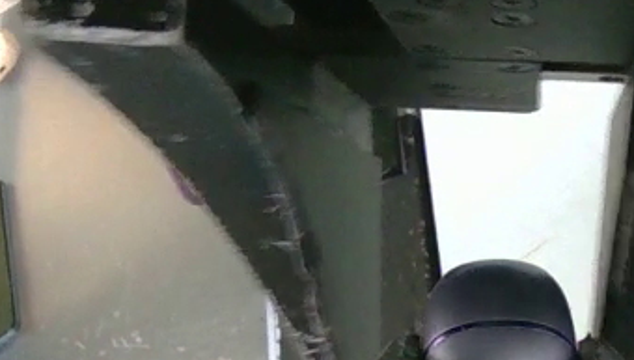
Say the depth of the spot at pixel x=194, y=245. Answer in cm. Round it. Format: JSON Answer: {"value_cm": 64}
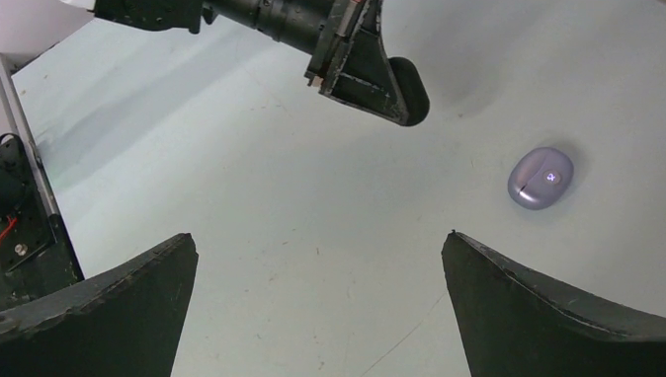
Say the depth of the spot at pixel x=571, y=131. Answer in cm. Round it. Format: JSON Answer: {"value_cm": 43}
